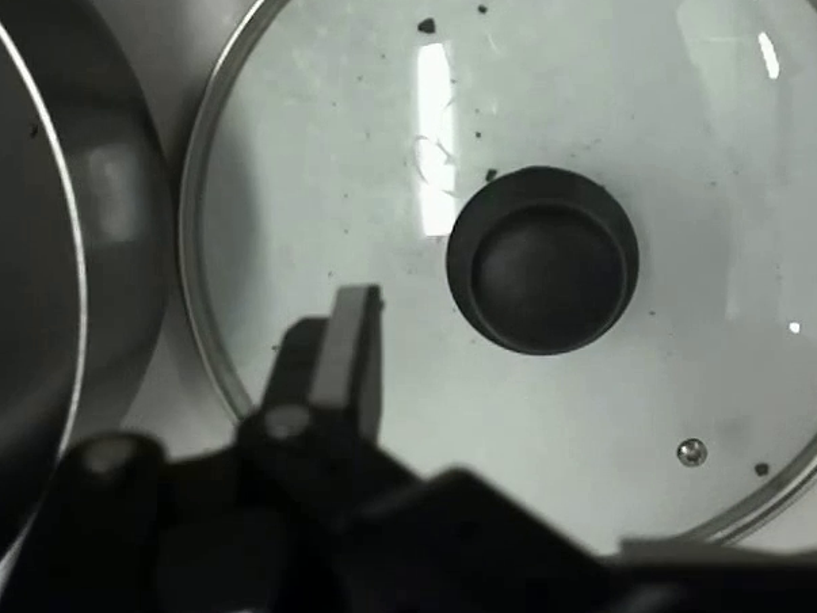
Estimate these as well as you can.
If the gripper fingers can only open to 3 centimetres, is the dark round knob too wide to fit between them?
[A] Yes [B] No
-> [A] Yes
To get to the lid, does the dark round knob need to travel up or down in the frame?
[A] up [B] down
-> [A] up
Toward which side of the image, left or right, must the lid move to be horizontally centred?
[A] right [B] left
-> [B] left
